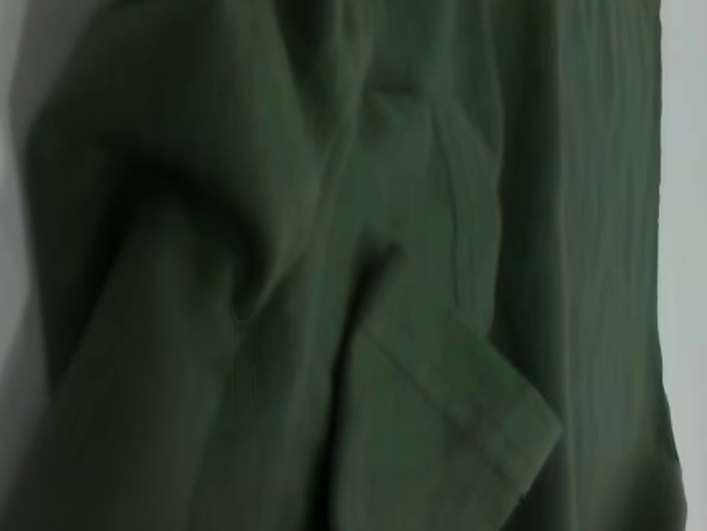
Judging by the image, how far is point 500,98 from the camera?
0.975 feet

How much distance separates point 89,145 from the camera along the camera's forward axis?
0.137 metres

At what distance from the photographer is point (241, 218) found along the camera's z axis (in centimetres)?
14.5

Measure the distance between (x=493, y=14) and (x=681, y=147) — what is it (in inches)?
15.36

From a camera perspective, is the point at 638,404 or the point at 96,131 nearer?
the point at 96,131

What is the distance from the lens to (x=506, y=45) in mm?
311

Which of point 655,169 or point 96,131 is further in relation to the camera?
point 655,169

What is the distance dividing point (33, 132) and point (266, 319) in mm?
43

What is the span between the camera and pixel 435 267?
0.234m

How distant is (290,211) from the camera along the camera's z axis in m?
0.147

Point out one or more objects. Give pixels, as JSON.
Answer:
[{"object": "sleeve hem", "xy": [470, 404]}]

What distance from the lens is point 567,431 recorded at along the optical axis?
0.271 meters

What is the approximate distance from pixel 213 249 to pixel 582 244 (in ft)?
0.884

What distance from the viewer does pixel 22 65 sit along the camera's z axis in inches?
5.27

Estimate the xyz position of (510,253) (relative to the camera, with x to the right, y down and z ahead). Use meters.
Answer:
(0.044, -0.003, 0.284)

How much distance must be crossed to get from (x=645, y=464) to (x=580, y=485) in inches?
3.64

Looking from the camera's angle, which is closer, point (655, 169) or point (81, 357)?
point (81, 357)

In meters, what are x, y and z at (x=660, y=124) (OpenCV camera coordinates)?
(0.168, -0.077, 0.565)
